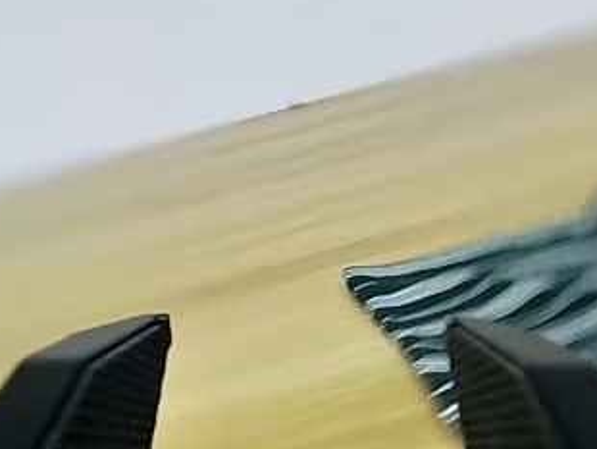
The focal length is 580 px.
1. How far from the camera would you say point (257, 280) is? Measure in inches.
14.9 in.
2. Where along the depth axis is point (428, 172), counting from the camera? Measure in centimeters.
47.9 cm.
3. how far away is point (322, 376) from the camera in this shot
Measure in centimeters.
27.7 cm.
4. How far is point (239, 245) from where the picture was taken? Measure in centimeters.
43.6 cm.
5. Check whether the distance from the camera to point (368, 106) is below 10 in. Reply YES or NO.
NO.
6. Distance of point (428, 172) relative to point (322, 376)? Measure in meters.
0.251 m.
